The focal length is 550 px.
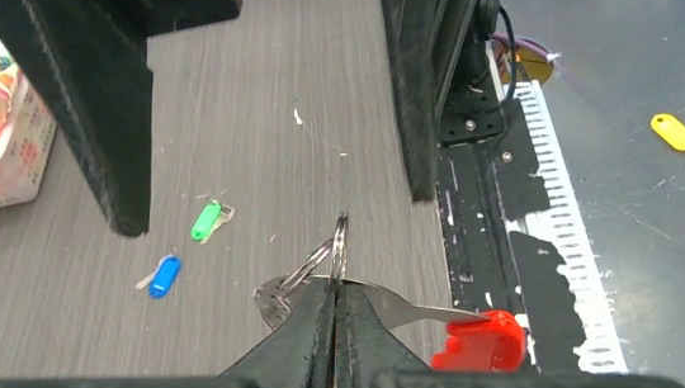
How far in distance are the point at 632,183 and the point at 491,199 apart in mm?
130

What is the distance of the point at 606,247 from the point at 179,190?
463 mm

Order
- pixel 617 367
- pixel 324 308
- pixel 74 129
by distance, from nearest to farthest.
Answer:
pixel 324 308 < pixel 74 129 < pixel 617 367

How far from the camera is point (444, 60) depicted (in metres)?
0.163

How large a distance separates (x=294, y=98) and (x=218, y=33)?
201 millimetres

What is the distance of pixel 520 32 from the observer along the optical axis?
665mm

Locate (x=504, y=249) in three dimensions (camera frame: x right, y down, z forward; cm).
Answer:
(15.2, 5.2, 51.1)

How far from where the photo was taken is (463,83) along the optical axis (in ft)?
2.021

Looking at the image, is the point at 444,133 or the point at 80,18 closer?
the point at 80,18

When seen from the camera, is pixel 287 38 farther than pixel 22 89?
Yes

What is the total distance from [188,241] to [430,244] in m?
0.267

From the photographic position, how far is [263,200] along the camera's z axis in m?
0.611

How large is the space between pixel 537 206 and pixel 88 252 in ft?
1.628

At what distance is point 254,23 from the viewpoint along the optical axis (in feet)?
2.630

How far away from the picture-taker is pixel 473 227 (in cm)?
53.1

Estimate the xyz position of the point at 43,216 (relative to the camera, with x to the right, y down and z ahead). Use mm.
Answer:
(-374, 28, 681)

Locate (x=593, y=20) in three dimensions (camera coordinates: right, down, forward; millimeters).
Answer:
(291, -200, 647)

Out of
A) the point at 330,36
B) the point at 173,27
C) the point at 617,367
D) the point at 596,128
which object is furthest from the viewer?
the point at 330,36

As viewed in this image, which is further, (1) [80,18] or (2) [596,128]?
(2) [596,128]

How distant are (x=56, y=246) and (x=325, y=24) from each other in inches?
17.62

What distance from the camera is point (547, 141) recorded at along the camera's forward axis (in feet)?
1.856

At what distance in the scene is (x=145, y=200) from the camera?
17.7 centimetres

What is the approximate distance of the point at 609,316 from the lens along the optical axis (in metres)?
0.451
